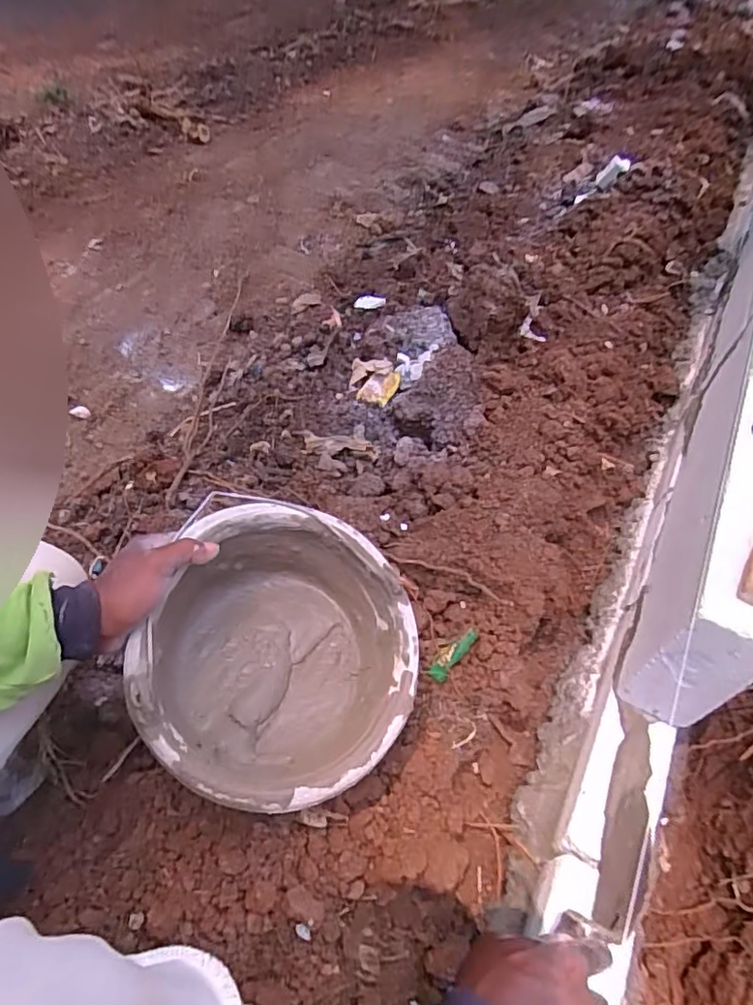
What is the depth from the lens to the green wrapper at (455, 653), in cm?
65.4
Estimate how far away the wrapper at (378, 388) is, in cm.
104.2
